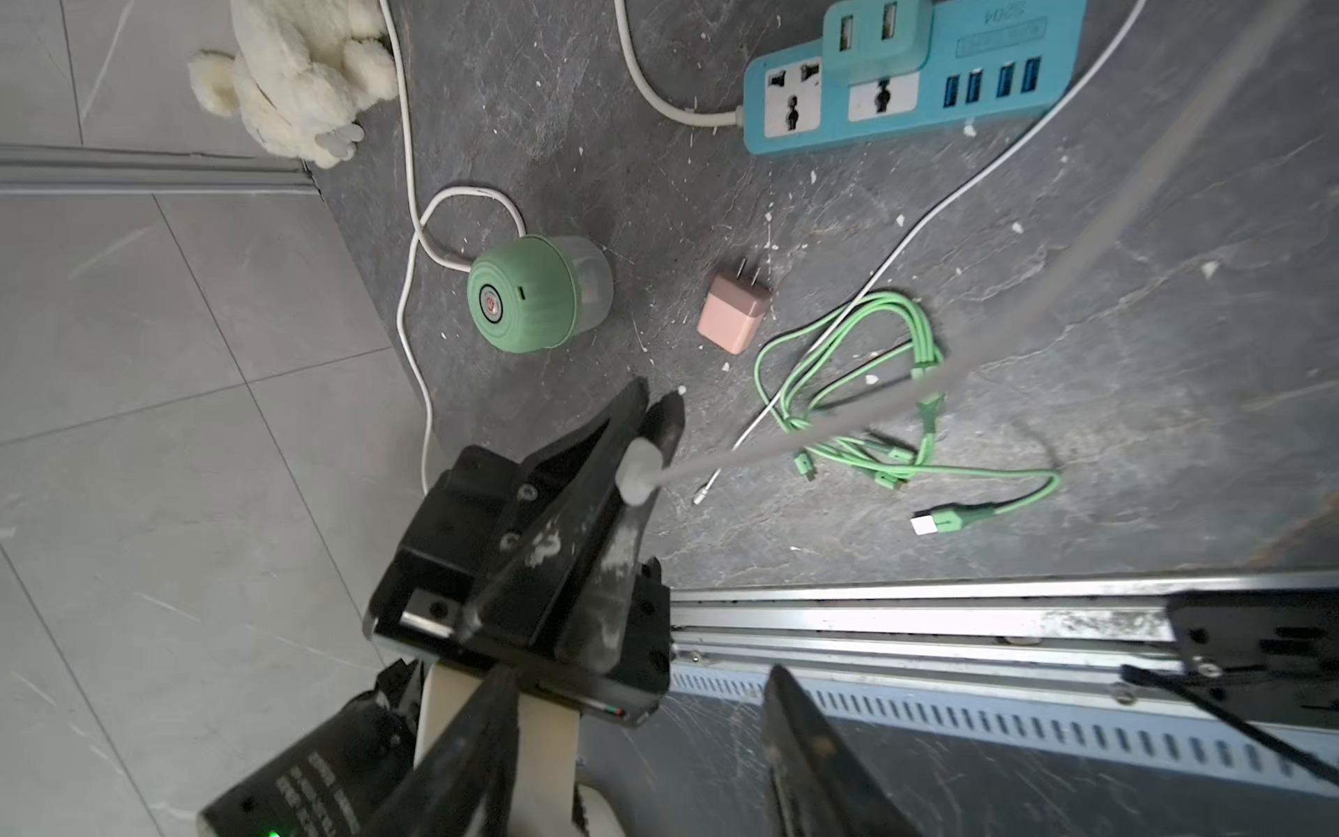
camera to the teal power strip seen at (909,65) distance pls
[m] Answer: Its depth is about 0.217 m.
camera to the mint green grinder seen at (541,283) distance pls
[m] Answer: Its depth is about 0.361 m.
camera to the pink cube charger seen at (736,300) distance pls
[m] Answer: Its depth is about 0.344 m.
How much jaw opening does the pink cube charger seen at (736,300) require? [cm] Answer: Probably around 4.3 cm.
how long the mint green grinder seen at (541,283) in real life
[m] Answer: Looks like 0.123 m.
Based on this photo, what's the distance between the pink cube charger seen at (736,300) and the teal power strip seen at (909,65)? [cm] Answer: 15.6 cm or so.
